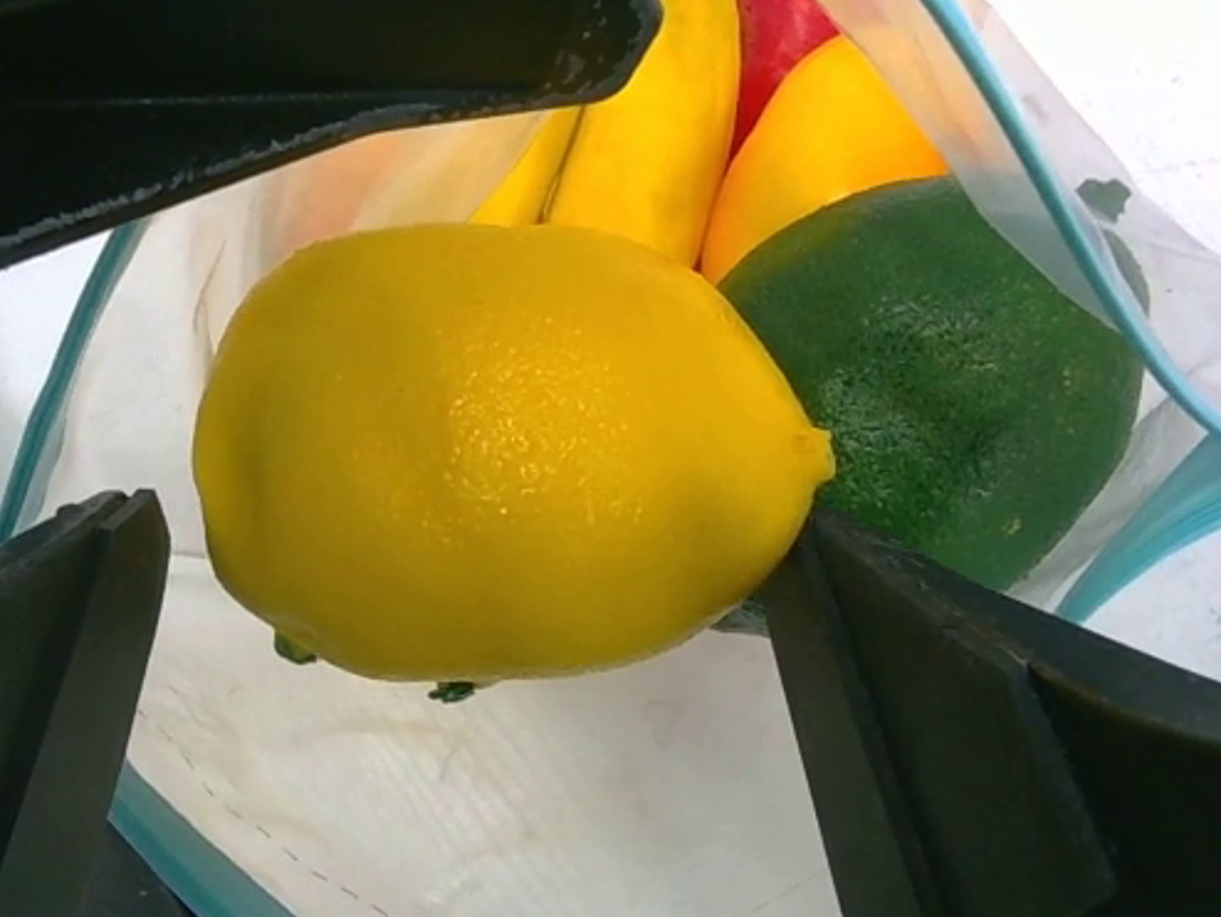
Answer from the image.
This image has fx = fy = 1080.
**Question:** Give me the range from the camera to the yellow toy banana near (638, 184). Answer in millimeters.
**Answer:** About 228 millimeters.

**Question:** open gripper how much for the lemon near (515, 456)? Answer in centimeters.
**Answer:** About 5.2 centimeters.

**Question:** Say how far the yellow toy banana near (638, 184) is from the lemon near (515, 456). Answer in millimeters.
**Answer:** About 129 millimeters.

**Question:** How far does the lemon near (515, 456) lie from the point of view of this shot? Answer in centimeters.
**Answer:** About 11.4 centimeters.

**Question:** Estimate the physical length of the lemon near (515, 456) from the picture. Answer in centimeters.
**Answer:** About 7.7 centimeters.

